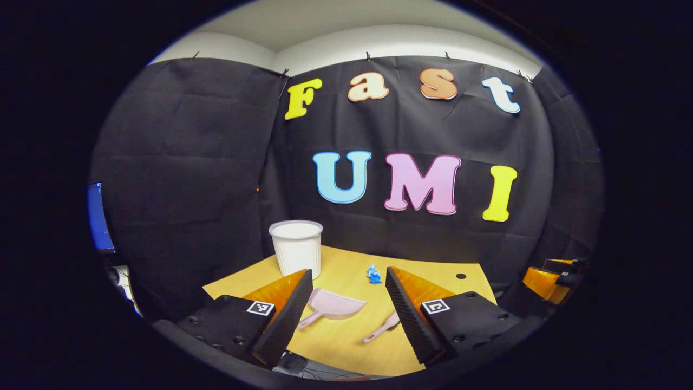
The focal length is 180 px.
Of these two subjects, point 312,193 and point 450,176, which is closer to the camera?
point 450,176

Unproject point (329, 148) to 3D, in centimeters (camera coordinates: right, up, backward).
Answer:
(-8.9, 31.9, -94.5)

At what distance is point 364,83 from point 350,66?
0.747 ft

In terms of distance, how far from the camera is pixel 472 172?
0.647m

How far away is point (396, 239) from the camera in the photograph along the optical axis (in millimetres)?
862

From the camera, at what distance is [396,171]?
0.814m

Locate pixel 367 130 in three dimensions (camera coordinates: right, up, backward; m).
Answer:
(0.115, 0.402, -0.852)

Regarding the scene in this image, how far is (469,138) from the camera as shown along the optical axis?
2.058 ft

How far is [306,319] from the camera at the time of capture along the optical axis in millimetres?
379

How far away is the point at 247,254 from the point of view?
3.131 ft

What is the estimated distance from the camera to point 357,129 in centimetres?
87.2

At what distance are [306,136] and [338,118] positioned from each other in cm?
24.1

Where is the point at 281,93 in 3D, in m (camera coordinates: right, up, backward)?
(-0.483, 0.882, -1.016)

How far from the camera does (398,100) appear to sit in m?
0.746

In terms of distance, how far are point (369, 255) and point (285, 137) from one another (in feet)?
3.306

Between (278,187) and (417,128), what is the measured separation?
0.939 m

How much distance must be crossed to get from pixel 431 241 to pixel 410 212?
21.2cm

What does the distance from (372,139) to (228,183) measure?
84.1 cm

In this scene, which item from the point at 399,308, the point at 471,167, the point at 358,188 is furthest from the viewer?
the point at 358,188

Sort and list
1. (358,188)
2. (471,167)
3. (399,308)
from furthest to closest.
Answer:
(358,188) → (471,167) → (399,308)

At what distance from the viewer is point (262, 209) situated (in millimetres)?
1062

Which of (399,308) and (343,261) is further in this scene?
(343,261)

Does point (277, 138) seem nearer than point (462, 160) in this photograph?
No
